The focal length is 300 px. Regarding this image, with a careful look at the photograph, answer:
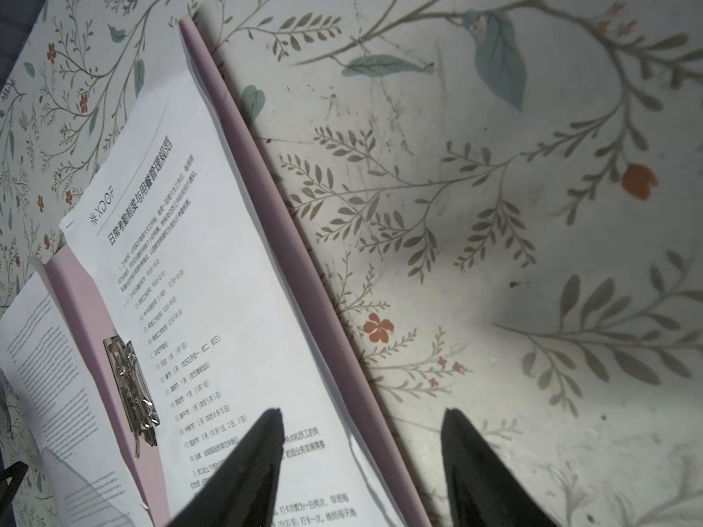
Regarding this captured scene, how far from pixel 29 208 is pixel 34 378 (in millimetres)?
205

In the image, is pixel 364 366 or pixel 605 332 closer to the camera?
pixel 605 332

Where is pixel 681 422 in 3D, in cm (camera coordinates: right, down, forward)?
(10.4, 4.7, 9.0)

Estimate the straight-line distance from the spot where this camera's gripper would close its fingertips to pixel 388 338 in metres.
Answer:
0.049

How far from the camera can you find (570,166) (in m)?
0.097

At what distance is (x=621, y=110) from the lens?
8.9 cm

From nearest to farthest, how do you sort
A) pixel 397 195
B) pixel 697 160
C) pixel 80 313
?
1. pixel 697 160
2. pixel 397 195
3. pixel 80 313

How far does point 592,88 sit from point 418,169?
0.202 feet

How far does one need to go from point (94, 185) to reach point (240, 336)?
0.190m

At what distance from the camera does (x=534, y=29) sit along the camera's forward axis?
0.322ft

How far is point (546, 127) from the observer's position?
99mm

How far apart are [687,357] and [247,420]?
206 mm

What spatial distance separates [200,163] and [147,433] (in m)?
0.216

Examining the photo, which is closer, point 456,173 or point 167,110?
point 456,173

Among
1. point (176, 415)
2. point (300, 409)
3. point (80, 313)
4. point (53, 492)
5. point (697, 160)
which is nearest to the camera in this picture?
point (697, 160)

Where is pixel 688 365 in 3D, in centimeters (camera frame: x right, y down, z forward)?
(10.4, 2.9, 8.8)

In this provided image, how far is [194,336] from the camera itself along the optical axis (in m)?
0.204

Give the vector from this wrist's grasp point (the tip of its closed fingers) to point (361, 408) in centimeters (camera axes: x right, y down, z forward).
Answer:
(0.3, 1.9, 5.4)

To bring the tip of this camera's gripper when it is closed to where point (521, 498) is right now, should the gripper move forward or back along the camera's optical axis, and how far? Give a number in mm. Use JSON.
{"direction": "back", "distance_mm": 35}

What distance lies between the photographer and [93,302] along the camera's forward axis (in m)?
0.285

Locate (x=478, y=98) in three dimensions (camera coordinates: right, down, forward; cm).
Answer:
(4.8, -5.9, 10.9)

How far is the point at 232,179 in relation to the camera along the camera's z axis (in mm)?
172

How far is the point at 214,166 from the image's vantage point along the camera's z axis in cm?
17.6

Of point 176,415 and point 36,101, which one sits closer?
point 176,415

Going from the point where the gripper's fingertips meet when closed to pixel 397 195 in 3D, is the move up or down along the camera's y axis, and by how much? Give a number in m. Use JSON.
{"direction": "up", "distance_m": 0.077}

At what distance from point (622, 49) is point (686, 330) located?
3.30 inches

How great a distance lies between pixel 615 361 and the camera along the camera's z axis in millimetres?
97
